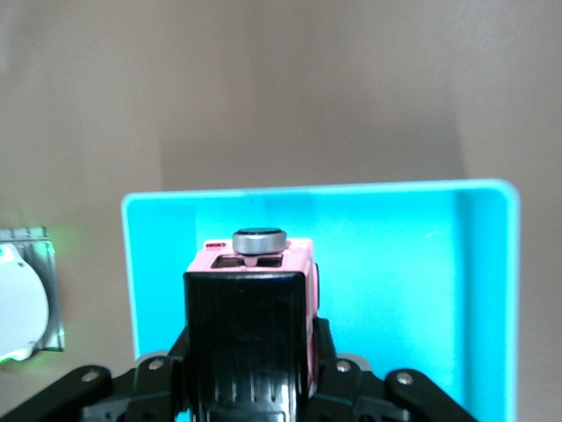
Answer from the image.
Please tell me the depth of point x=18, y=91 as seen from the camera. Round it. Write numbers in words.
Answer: Forty-three centimetres.
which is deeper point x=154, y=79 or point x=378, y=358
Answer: Point x=154, y=79.
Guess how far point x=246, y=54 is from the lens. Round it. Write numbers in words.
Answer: Thirty-three centimetres.
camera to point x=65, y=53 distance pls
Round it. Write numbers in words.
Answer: Forty-one centimetres.
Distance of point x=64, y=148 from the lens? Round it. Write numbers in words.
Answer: Forty-two centimetres.
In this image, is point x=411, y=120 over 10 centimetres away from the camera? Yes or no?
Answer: Yes.
